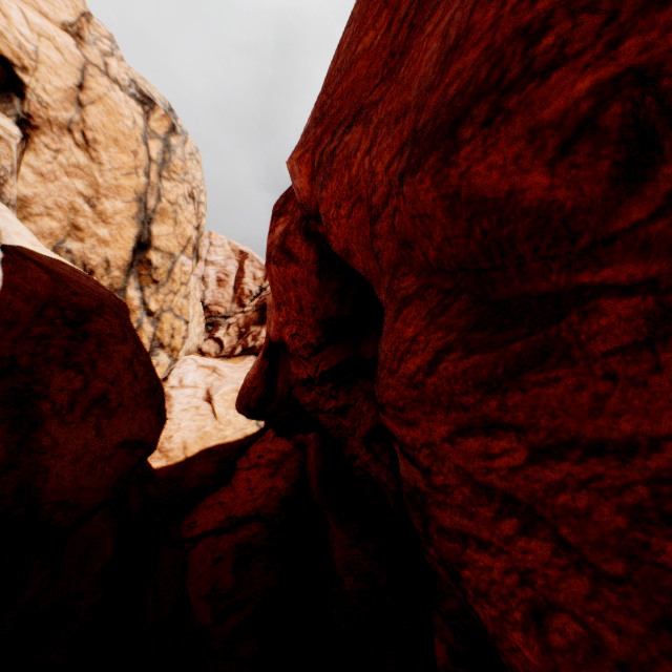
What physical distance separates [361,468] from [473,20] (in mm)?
7028

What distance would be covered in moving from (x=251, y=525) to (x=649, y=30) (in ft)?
60.3

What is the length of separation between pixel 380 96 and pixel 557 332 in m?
3.04

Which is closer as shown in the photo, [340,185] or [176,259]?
[340,185]

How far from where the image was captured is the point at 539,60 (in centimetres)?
169

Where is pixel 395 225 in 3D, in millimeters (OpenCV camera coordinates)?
(551, -1028, 3119)

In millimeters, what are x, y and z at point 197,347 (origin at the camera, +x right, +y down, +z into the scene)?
(-13754, 1098, 33469)

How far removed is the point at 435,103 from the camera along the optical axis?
7.42 ft

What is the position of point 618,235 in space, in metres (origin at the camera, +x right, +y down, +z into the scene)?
(1.39, -0.49, 1.64)

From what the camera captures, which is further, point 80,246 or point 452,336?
point 80,246

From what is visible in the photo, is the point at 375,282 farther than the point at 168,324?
No

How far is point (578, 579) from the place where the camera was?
6.52ft

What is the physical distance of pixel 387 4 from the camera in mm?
3568

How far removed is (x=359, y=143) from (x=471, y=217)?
5.98 feet

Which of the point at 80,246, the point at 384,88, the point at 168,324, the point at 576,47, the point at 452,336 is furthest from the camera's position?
the point at 168,324

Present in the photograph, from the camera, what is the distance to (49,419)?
13.5 ft

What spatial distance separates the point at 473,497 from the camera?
8.48ft

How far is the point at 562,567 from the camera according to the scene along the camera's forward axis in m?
2.06

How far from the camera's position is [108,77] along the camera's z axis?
15.8m

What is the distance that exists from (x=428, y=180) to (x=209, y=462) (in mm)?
19473

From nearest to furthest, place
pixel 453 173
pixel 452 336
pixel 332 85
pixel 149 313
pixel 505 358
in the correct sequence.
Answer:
1. pixel 453 173
2. pixel 505 358
3. pixel 452 336
4. pixel 332 85
5. pixel 149 313

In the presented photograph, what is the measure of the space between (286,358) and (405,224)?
8.60 meters

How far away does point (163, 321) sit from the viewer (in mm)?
20609
